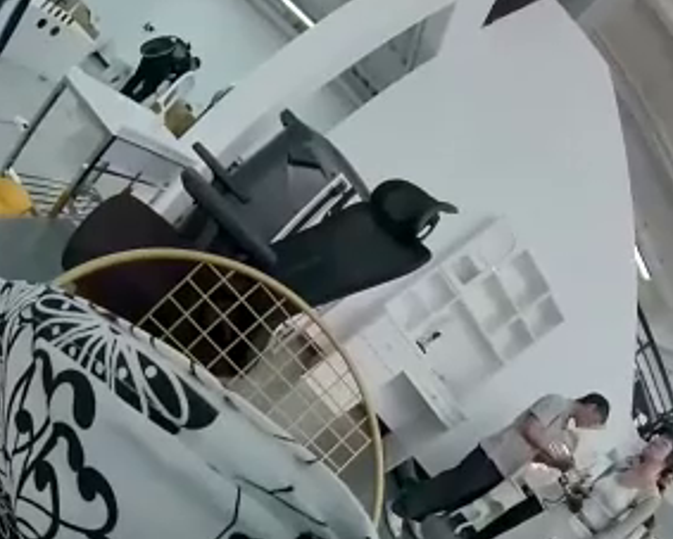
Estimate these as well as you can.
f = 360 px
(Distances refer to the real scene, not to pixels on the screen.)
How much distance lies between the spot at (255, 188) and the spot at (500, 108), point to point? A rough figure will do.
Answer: 7 feet
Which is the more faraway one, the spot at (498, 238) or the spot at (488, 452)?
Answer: the spot at (498, 238)
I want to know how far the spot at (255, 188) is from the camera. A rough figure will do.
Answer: 5 feet
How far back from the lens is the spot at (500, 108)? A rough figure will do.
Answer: 9 feet
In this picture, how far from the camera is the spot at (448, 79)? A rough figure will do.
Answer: 9 feet
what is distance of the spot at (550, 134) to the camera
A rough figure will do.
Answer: 9 feet
